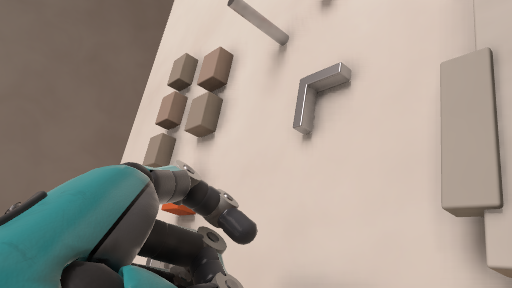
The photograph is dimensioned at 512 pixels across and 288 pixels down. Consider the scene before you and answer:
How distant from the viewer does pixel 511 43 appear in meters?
0.22

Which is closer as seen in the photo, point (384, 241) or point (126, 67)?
point (384, 241)

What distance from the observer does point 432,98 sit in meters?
0.29

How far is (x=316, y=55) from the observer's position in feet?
1.41

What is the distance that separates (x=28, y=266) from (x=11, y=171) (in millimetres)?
2991

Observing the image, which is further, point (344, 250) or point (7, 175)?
point (7, 175)

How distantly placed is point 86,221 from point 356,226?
270 mm

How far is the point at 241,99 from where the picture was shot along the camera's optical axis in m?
0.52

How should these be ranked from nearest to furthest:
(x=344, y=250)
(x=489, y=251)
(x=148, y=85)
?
(x=489, y=251), (x=344, y=250), (x=148, y=85)

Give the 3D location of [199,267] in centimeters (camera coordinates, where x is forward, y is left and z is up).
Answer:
(10.3, 1.5, -3.4)

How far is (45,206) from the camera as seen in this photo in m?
0.06

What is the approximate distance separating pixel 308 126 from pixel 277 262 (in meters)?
0.14

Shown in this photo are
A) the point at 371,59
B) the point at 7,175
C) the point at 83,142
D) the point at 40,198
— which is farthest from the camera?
the point at 83,142

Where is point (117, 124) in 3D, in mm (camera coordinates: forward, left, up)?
(3093, 1137, 160)

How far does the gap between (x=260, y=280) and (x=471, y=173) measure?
0.22 m

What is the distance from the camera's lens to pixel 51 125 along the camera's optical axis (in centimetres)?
276.6

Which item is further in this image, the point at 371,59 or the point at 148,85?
the point at 148,85

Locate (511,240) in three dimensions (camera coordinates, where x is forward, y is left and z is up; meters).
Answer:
(0.186, -0.126, -0.048)

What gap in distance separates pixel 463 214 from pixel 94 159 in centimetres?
303.8

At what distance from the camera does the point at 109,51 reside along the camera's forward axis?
124.41 inches

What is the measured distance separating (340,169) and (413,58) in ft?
0.38

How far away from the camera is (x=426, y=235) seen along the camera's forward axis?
0.848ft

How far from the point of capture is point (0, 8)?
2.68 meters
